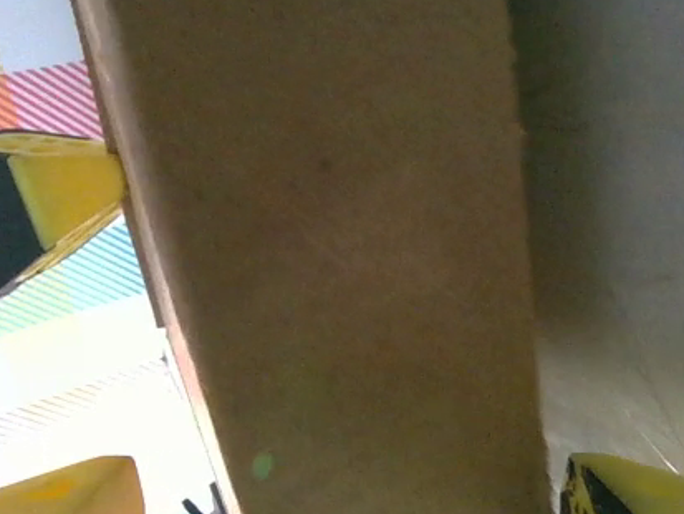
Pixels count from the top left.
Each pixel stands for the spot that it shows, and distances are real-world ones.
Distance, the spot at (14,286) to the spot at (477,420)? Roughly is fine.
9 in

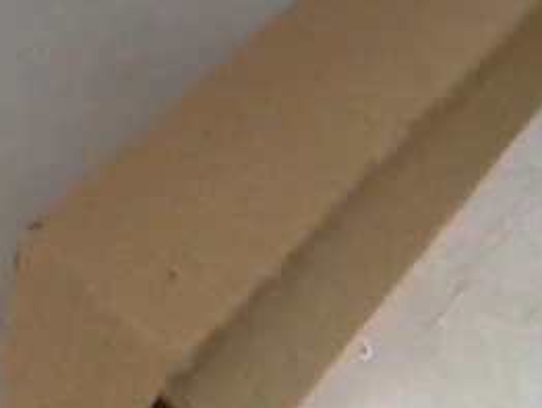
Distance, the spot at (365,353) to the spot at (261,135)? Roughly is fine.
8 in

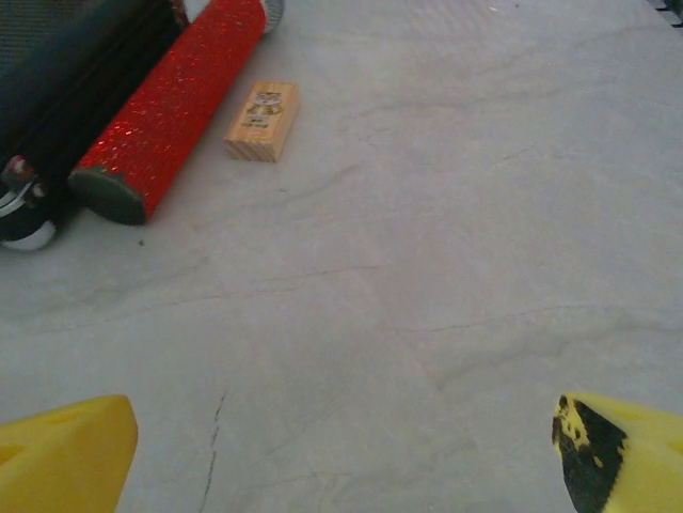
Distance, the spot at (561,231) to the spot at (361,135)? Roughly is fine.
5 in

